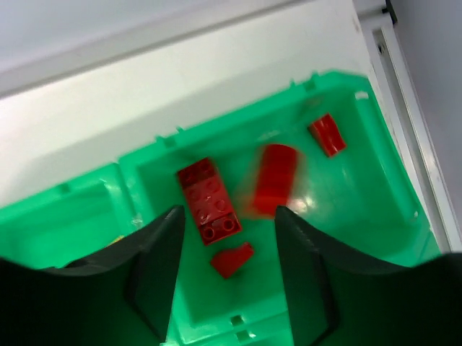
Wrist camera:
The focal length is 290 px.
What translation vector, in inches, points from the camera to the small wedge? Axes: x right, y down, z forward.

(0.1, 2.7, 8.8)

